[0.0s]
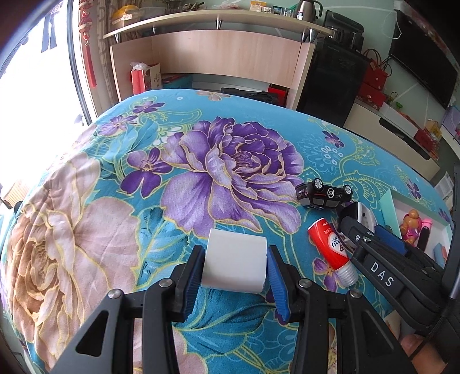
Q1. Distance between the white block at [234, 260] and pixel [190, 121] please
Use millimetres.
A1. 240 millimetres

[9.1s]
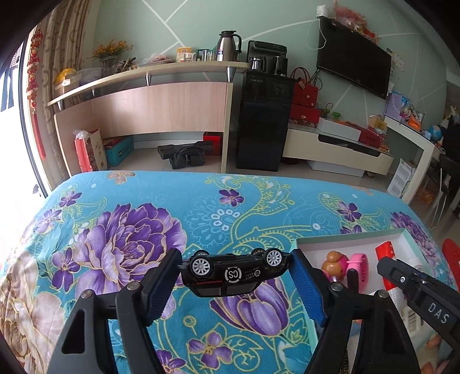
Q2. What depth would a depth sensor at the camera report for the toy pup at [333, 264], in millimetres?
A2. 183 millimetres

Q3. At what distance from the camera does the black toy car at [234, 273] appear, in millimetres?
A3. 95 millimetres

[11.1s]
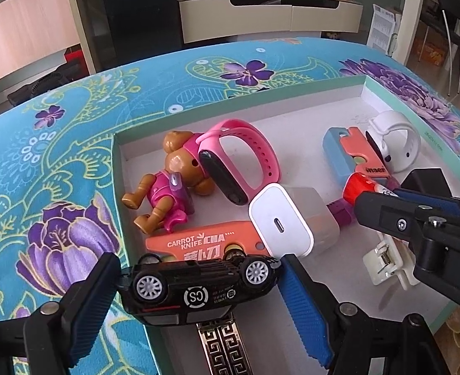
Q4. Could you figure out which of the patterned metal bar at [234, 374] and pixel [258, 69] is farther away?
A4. Pixel [258, 69]

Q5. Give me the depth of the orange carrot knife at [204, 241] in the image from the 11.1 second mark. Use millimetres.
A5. 141 millimetres

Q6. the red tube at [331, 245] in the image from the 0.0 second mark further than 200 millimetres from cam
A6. No

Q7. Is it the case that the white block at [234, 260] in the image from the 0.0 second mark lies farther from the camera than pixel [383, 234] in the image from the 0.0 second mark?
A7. No

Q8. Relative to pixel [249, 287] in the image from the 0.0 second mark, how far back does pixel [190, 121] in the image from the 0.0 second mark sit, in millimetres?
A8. 157 millimetres

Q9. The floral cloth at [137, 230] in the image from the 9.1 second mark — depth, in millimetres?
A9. 241 millimetres

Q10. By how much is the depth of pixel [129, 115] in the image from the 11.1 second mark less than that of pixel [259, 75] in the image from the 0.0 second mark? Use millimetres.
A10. 815 millimetres

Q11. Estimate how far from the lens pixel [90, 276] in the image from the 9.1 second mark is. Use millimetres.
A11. 164 millimetres

